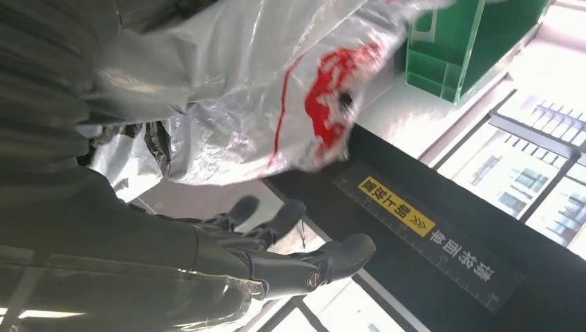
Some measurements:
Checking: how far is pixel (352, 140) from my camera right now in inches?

13

